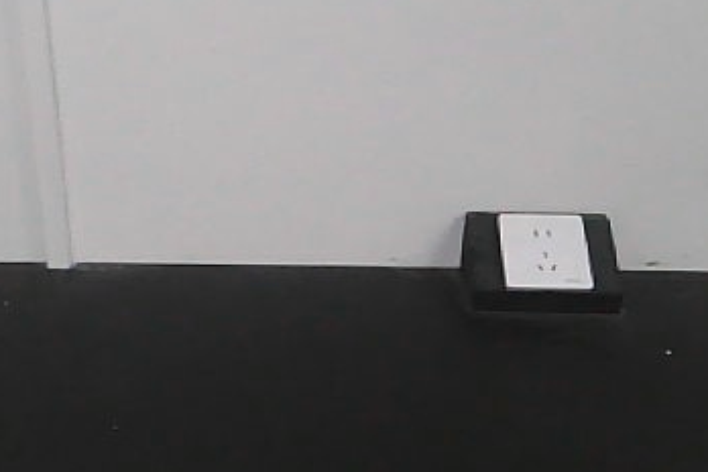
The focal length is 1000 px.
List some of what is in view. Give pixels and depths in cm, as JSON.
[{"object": "white socket black base", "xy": [558, 263], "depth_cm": 99.6}]
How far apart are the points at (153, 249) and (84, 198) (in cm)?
9.2
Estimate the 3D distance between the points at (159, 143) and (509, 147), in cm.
35.8
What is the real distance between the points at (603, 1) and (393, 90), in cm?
21.7
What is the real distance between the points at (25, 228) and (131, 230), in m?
0.11
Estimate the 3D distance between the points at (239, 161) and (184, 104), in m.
0.08
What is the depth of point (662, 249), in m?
1.07
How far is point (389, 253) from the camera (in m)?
1.08
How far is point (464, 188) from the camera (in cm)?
103.8
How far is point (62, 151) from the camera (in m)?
1.03
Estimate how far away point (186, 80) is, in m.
1.01
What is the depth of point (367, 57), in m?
0.99
